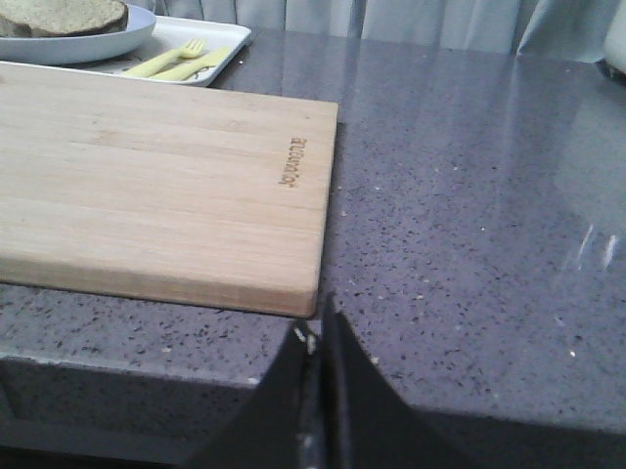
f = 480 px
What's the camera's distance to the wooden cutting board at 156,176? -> 26.8 centimetres
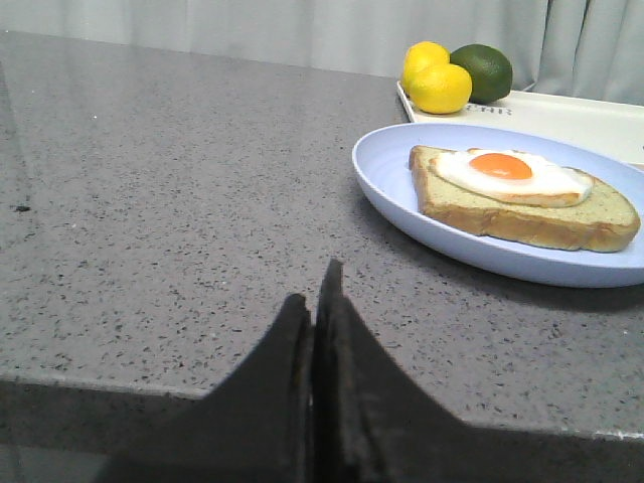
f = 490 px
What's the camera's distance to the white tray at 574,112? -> 66.2 centimetres
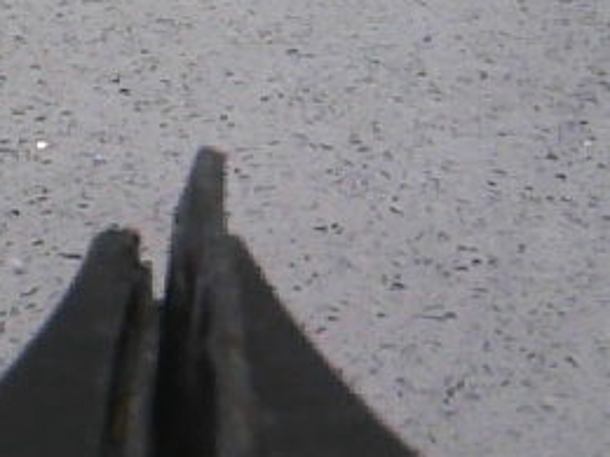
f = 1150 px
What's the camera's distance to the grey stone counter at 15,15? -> 28.2 centimetres
